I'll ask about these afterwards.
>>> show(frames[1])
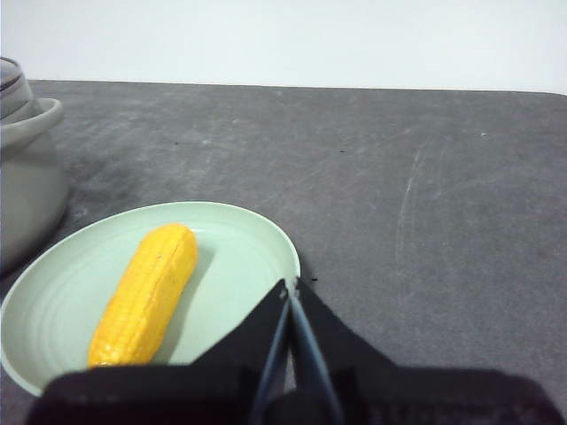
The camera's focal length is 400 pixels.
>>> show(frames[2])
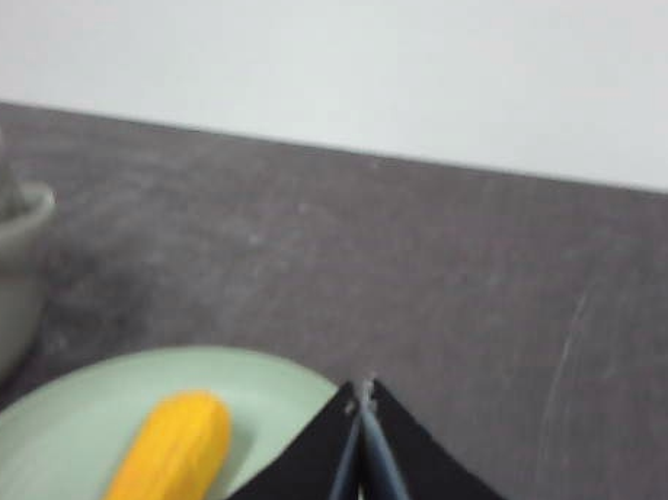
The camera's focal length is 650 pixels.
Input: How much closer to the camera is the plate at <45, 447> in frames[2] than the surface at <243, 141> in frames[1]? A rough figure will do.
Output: 21 cm
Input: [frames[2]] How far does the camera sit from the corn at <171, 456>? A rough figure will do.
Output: 30 cm
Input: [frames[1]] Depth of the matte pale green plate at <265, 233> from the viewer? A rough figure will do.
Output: 34 cm
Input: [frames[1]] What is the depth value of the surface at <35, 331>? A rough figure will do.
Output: 26 cm
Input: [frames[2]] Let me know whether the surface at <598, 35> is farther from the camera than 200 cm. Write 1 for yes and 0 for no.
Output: 0
